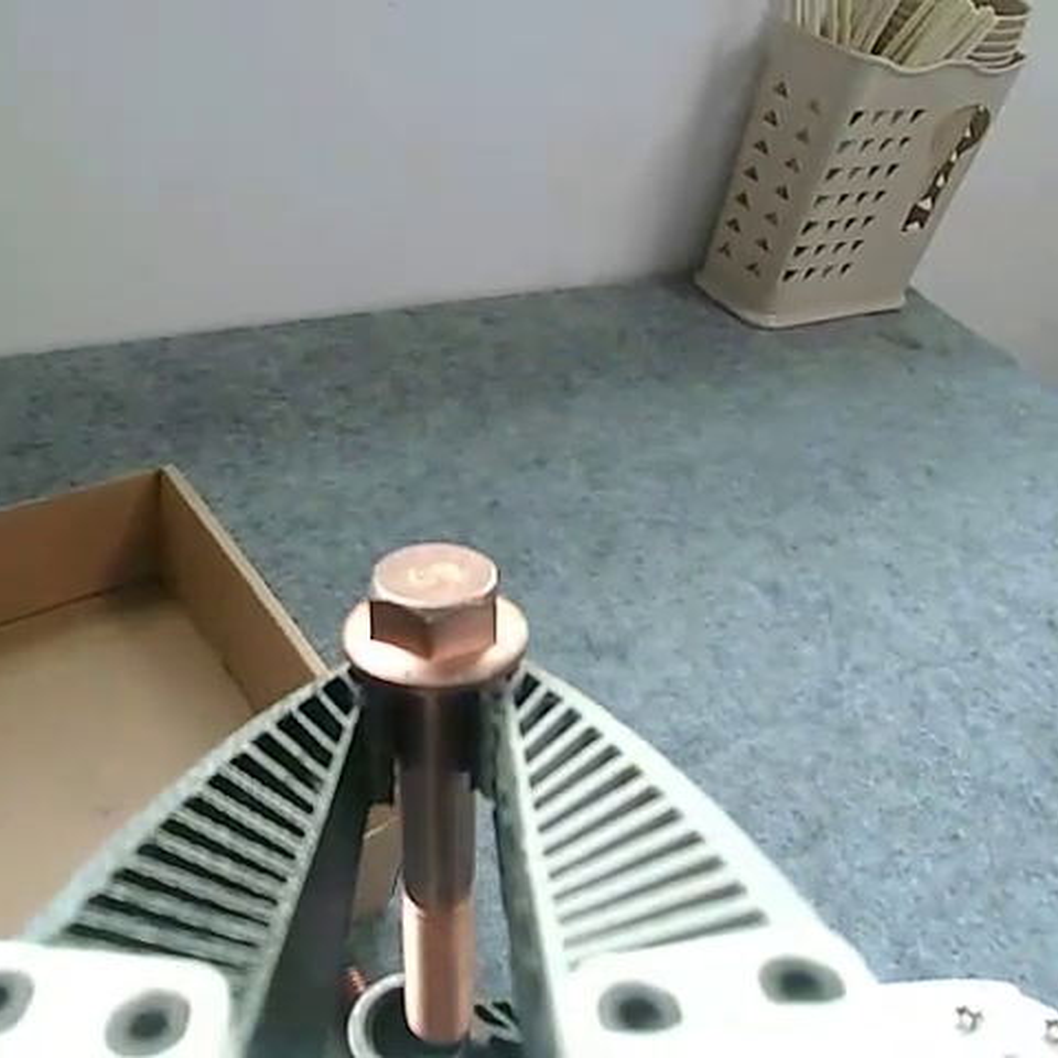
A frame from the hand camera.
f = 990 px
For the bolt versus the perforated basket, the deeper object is the perforated basket.
